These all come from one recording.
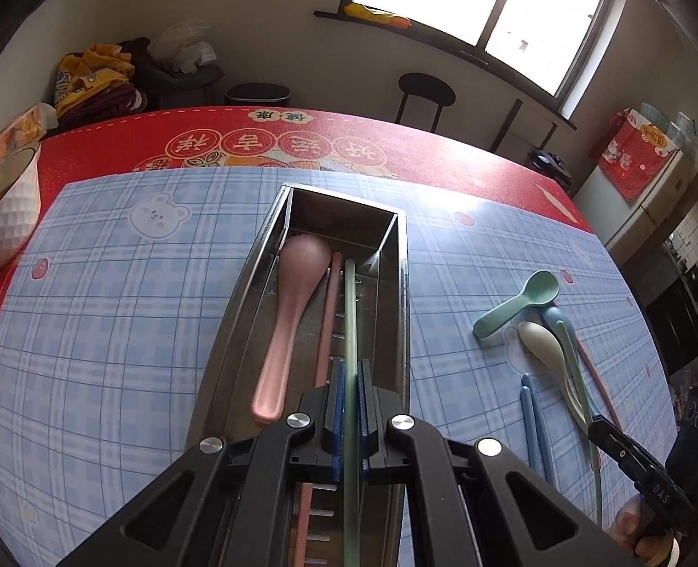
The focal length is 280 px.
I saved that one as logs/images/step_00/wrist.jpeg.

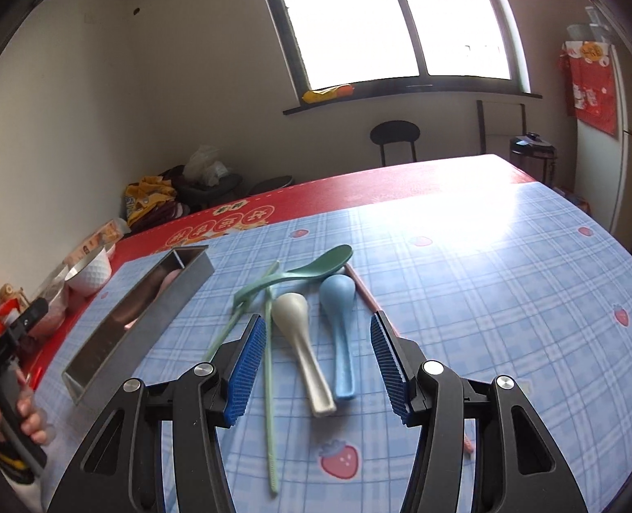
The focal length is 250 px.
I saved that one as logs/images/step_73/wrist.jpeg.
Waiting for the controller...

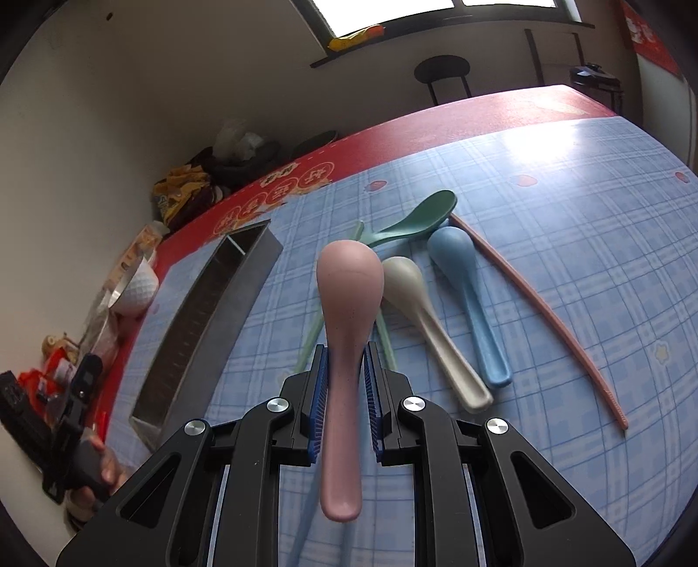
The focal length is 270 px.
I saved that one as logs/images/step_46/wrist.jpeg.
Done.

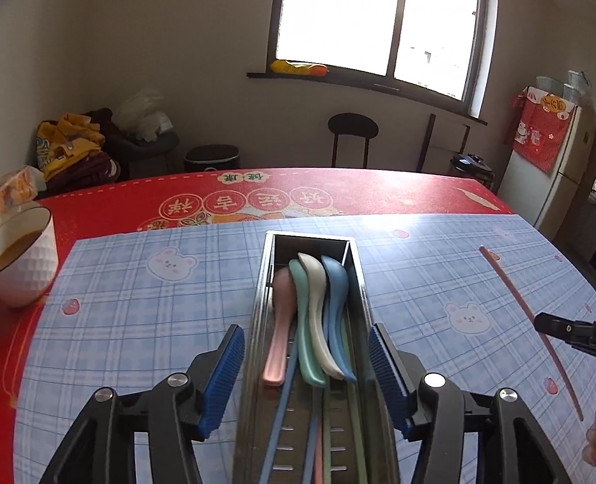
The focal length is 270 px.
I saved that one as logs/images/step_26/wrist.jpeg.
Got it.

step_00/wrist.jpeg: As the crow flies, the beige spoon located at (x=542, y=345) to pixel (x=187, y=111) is 56.0cm.
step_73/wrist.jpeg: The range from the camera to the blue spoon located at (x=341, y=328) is 20.5cm.
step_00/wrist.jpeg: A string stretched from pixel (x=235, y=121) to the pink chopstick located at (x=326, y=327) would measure 34.0cm.
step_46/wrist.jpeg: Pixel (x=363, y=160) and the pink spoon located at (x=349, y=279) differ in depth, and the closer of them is the pink spoon located at (x=349, y=279).
